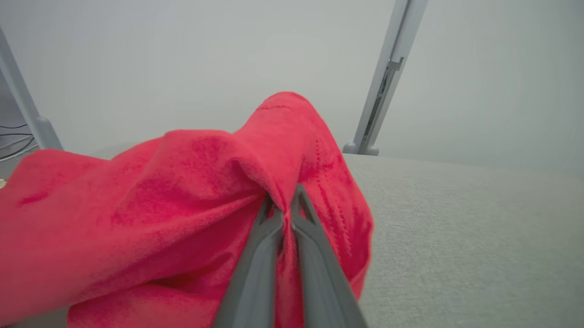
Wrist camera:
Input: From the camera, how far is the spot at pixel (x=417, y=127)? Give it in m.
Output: 0.697 m.
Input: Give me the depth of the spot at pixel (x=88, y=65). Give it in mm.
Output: 571 mm.
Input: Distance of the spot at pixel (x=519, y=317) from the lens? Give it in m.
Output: 0.175 m.
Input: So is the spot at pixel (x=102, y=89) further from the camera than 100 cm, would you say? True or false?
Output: False.
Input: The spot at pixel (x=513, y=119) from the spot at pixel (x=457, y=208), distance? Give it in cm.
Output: 65.8 cm.
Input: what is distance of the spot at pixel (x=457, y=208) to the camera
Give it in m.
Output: 0.287 m.
